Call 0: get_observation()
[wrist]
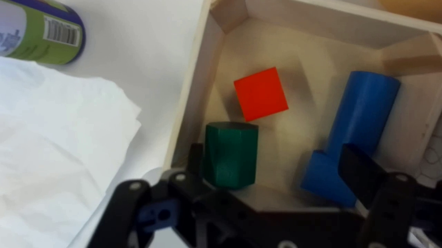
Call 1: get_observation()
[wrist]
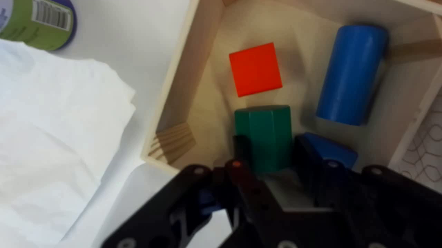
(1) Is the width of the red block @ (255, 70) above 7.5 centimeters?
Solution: no
